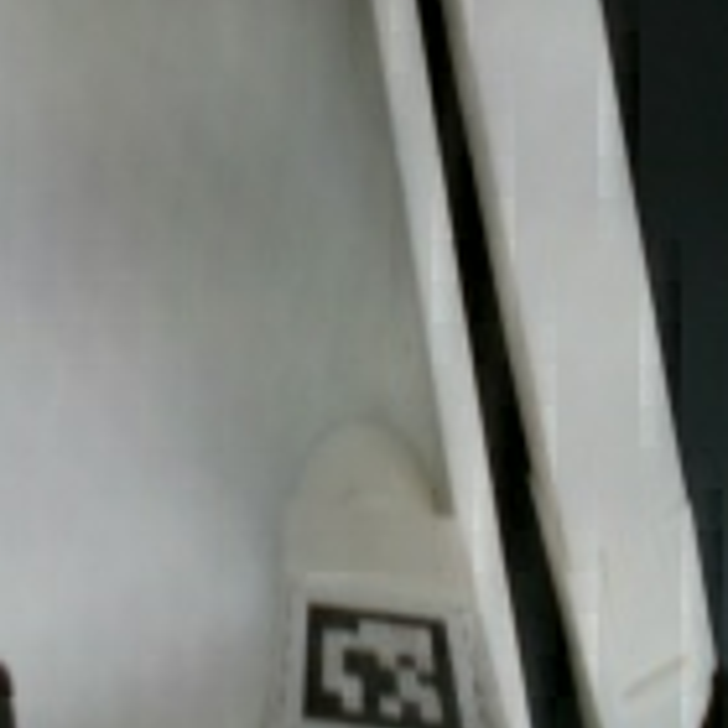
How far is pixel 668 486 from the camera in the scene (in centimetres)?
14.1

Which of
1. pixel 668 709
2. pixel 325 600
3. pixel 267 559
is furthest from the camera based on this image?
pixel 267 559

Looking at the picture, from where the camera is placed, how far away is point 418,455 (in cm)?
16.4

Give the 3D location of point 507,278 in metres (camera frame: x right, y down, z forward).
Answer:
(0.023, -0.008, 0.135)

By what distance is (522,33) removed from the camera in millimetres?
129

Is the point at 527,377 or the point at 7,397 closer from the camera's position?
the point at 527,377

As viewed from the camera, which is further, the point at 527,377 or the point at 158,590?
the point at 158,590

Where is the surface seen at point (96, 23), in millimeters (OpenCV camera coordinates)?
(-51, -37, 153)

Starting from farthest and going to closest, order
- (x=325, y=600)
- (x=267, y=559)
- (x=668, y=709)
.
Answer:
(x=267, y=559) → (x=668, y=709) → (x=325, y=600)

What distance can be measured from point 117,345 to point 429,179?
0.221 ft

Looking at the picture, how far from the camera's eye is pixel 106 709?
17.2 centimetres

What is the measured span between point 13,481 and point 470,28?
0.104 metres

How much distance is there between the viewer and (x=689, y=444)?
0.545ft

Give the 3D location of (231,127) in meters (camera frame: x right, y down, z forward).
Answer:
(-0.026, -0.026, 0.156)

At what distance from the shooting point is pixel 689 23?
0.511 feet

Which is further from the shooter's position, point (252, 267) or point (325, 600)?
point (252, 267)

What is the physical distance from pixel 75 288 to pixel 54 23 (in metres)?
0.029

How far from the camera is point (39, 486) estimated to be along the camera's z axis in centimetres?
16.5

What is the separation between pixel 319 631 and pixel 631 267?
0.061 metres

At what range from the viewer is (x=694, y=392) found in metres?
0.165

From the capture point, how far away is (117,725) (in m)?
0.172

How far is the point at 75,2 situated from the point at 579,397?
0.101m

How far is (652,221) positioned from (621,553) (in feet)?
0.130
